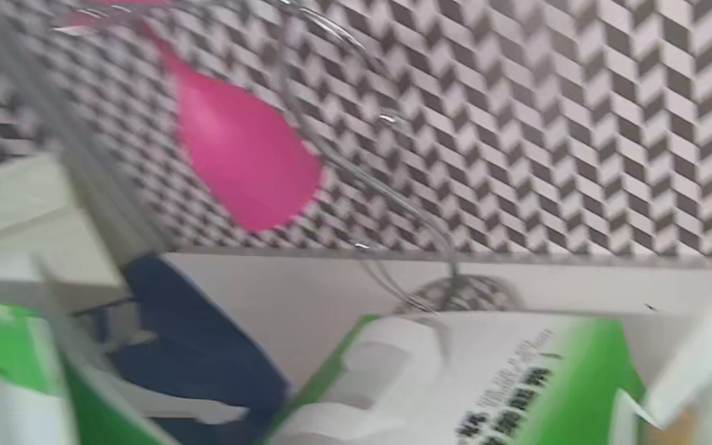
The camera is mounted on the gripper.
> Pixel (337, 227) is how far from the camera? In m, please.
Pixel (337, 227) sits about 0.76m away.
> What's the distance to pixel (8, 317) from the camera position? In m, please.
Depth: 0.28m.
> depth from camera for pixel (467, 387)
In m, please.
The camera is 0.36m from pixel (467, 387).
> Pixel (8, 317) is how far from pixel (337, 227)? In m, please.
Looks like 0.49m.
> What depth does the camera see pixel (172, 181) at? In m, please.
I'd estimate 0.88m.
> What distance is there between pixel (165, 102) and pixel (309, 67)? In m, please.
Just about 0.23m.
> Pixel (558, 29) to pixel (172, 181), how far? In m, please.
roughly 0.59m
